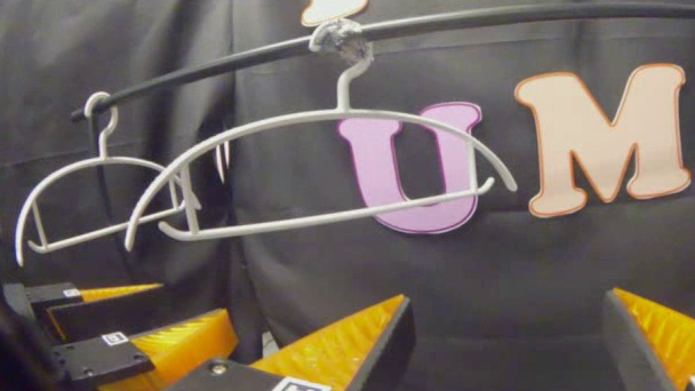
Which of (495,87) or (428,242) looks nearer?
(495,87)

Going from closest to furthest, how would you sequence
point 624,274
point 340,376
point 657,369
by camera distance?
1. point 657,369
2. point 340,376
3. point 624,274

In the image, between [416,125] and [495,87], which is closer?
[495,87]

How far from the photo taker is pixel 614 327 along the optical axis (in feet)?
0.358

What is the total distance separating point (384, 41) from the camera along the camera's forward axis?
2.302 feet

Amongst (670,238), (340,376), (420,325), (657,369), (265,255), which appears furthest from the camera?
(265,255)

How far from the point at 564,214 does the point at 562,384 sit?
541mm

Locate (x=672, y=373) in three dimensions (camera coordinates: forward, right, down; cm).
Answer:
(6.2, 8.2, 6.6)

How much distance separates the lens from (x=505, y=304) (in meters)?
0.708

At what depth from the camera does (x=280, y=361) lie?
116mm

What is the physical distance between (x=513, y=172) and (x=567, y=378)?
0.627m

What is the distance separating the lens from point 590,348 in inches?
25.35

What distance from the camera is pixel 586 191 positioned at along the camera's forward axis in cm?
57.8

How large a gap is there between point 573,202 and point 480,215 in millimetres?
188

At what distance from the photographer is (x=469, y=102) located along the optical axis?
0.648 meters

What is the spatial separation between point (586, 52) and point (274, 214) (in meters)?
0.818

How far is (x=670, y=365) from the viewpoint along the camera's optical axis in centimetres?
6.6

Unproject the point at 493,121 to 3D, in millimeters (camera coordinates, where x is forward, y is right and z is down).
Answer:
(635, 273, -159)

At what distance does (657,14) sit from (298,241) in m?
0.862

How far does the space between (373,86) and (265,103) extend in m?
0.293

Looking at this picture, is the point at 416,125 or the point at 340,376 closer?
the point at 340,376

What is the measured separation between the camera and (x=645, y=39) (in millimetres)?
456

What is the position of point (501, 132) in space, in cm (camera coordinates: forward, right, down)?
(63.2, 28.8, -13.6)
